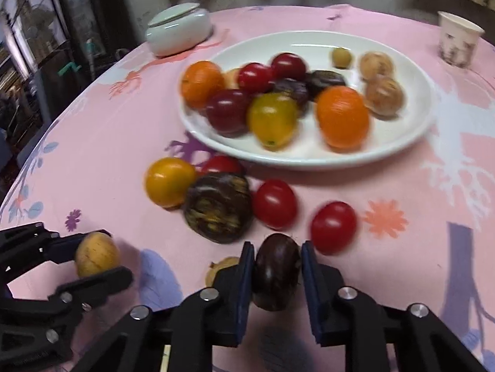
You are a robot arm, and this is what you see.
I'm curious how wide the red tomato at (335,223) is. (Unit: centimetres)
2.7
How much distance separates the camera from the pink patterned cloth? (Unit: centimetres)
13.4
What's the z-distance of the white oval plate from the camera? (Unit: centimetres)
18.5
